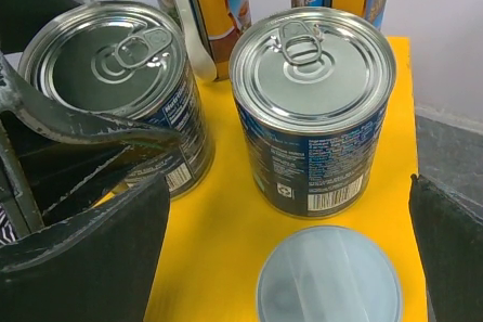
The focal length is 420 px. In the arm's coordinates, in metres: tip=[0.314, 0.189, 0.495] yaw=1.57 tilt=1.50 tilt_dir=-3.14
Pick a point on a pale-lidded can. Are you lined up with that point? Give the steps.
Pale-lidded can: at (111, 58)
Going straight down, the gripper lands at: (293, 256)
Offset right in the image ≈ -0.098 m
Offset up in the image ≈ 0.096 m
Image right, in the arm's axes = (cos(yaw), sin(yaw)) = (cos(1.57), sin(1.57)) = (0.001, 1.000)
Image up, in the arm's axes = (-sin(yaw), cos(yaw)) = (-1.000, 0.001)
Move = offset right × image right + offset up × image up = -0.098 × (0.001, 1.000) + 0.096 × (-1.000, 0.001) = (-0.096, -0.098) m
Goal = tip + move = (0.314, 0.189) + (-0.096, -0.098) = (0.218, 0.091) m
Distance to move = √((-0.096)² + (-0.098)²) = 0.137 m
Lined up (within 0.02 m)? 0.137 ≥ 0.02, so no
